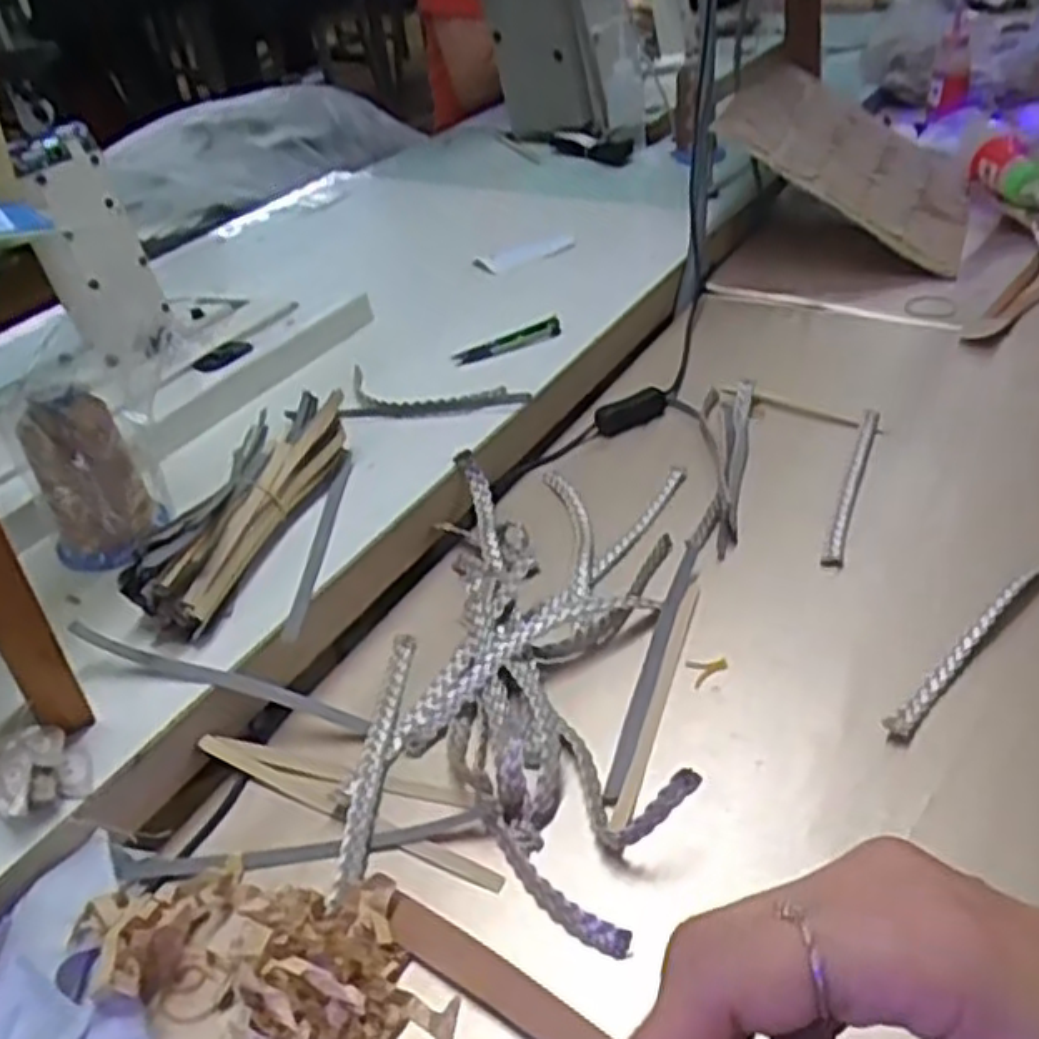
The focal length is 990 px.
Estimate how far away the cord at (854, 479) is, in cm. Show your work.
Opposite edges: (873, 410), (830, 568)
Physical size ~ 11.4 cm
Size in pixels = sqrt((873 - 830)**2 + (568 - 410)**2) = 164 px
Depth = focal length * physical size / size in pixels = 990 * 11.4 / 164 = 68.8 cm
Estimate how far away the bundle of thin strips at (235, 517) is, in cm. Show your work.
Opposite edges: (342, 395), (145, 615)
Physical size ~ 18.9 cm
Size in pixels = sqrt((342 - 145)**2 + (615 - 395)**2) = 295 px
Depth = focal length * physical size / size in pixels = 990 * 18.9 / 295 = 63.4 cm
